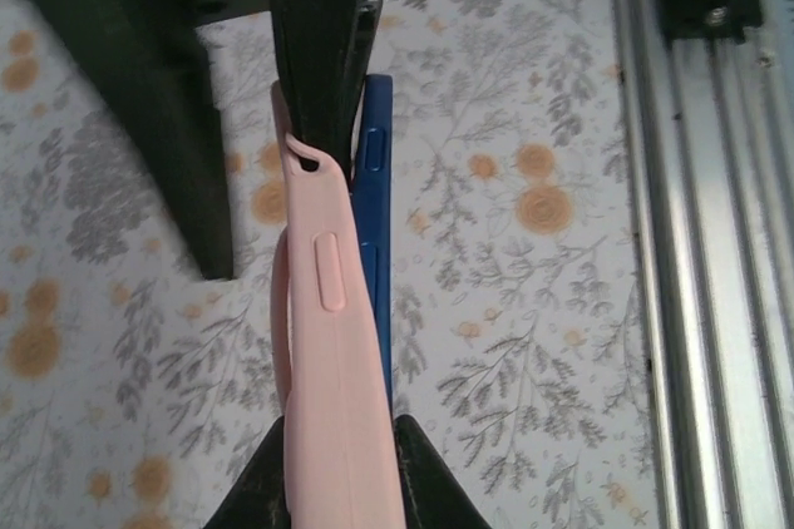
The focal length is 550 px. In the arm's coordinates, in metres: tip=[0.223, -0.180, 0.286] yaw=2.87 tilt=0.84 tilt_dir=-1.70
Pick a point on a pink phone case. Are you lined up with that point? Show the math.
Pink phone case: pixel (333, 325)
Where the gripper would land if lowered vertically: (343, 445)
Error right in the picture ≈ 0.003 m
Error up in the picture ≈ 0.014 m
Picture right, in the arm's axes = (cos(yaw), sin(yaw)) = (cos(2.87), sin(2.87)) = (-0.963, 0.268)
Picture up, in the arm's axes = (-sin(yaw), cos(yaw)) = (-0.268, -0.963)
Move = error right · picture right + error up · picture up = 0.003 · (-0.963, 0.268) + 0.014 · (-0.268, -0.963) = (-0.007, -0.013) m
New position = tip + move = (0.223, -0.180) + (-0.007, -0.013) = (0.216, -0.193) m
Distance to move = √((-0.007)² + (-0.013)²) = 0.015 m
Lined up (within 0.02 m)? 0.015 < 0.02, so yes
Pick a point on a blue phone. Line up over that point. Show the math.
Blue phone: pixel (374, 201)
Where the gripper would land if lowered vertically: (343, 445)
Error right in the picture ≈ 0.008 m
Error up in the picture ≈ 0.044 m
Picture right, in the arm's axes = (cos(yaw), sin(yaw)) = (cos(2.87), sin(2.87)) = (-0.963, 0.268)
Picture up, in the arm's axes = (-sin(yaw), cos(yaw)) = (-0.268, -0.963)
Move = error right · picture right + error up · picture up = 0.008 · (-0.963, 0.268) + 0.044 · (-0.268, -0.963) = (-0.019, -0.040) m
New position = tip + move = (0.223, -0.180) + (-0.019, -0.040) = (0.204, -0.220) m
Distance to move = √((-0.019)² + (-0.040)²) = 0.044 m
Lined up to begin with (within 0.02 m)? 0.044 ≥ 0.02, so no
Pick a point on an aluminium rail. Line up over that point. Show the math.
Aluminium rail: pixel (701, 263)
Where the gripper would land if lowered vertically: (343, 445)
Error right in the picture ≈ 0.201 m
Error up in the picture ≈ 0.124 m
Picture right, in the arm's axes = (cos(yaw), sin(yaw)) = (cos(2.87), sin(2.87)) = (-0.963, 0.268)
Picture up, in the arm's axes = (-sin(yaw), cos(yaw)) = (-0.268, -0.963)
Move = error right · picture right + error up · picture up = 0.201 · (-0.963, 0.268) + 0.124 · (-0.268, -0.963) = (-0.227, -0.066) m
New position = tip + move = (0.223, -0.180) + (-0.227, -0.066) = (-0.004, -0.246) m
Distance to move = √((-0.227)² + (-0.066)²) = 0.236 m
Lined up to begin with (within 0.02 m)? 0.236 ≥ 0.02, so no
